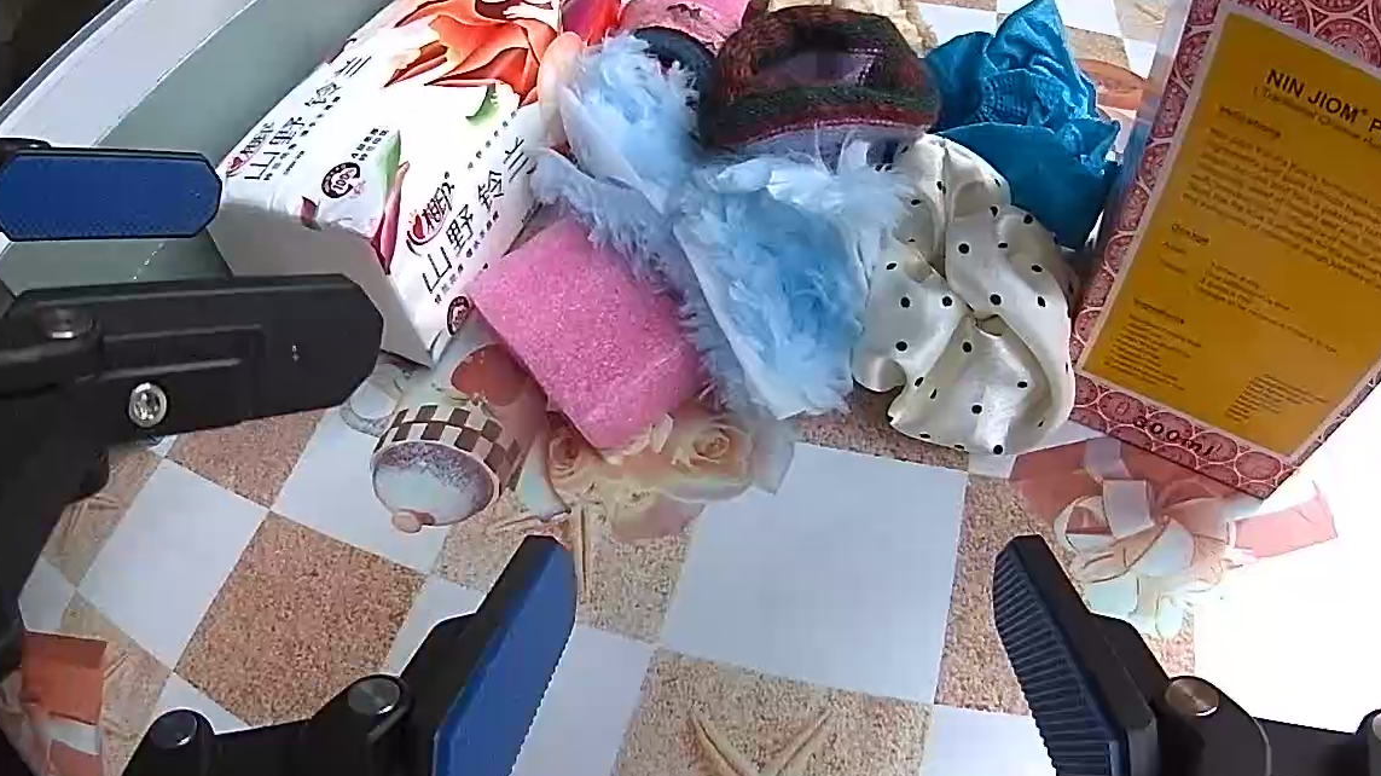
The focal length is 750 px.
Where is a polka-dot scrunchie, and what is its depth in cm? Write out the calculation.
Position in the image: (970, 301)
Opposite edges: (871, 283), (1069, 329)
Apparent size = sqrt((1069 - 871)**2 + (329 - 283)**2) = 203 px
Real size ~ 4.9 cm
Depth = focal length * real size / apparent size = 750 * 4.9 / 203 = 18.1 cm
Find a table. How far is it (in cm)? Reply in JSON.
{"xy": [813, 579], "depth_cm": 17.7}
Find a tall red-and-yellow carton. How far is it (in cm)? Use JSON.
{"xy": [1321, 180], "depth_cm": 11.0}
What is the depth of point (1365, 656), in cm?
14.7
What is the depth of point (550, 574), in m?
0.105
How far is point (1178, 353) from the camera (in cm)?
16.1
